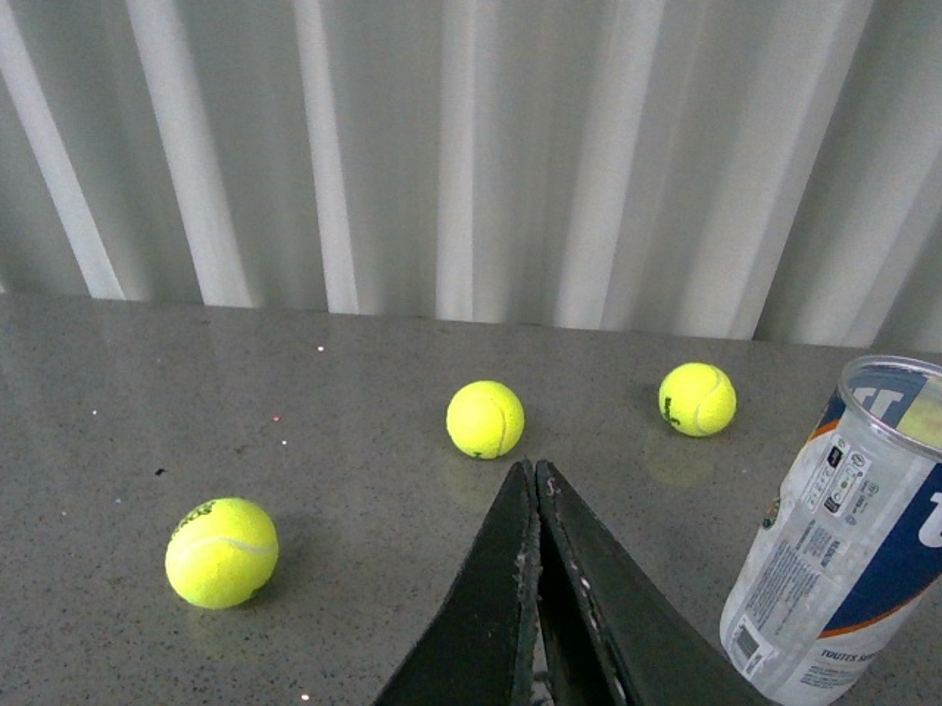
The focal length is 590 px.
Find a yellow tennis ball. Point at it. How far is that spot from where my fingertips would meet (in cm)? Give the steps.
Where the fingertips would meet: pixel (522, 485), depth ≈ 10.2 cm
Yellow tennis ball: pixel (221, 559), depth ≈ 35.7 cm
Ahead = object depth - fingertip depth = 35.7 - 10.2 = 25.5 cm
Right of the fingertips ≈ -16.1 cm
Down from the fingertips ≈ 10.0 cm
Total distance = sqrt(ahead^2 + right^2 + down^2) = sqrt(25.5^2 + (-16.1)^2 + 10.0^2) = 31.8 cm
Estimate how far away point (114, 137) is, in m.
0.645
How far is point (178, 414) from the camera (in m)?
0.553
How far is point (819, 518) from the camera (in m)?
0.285
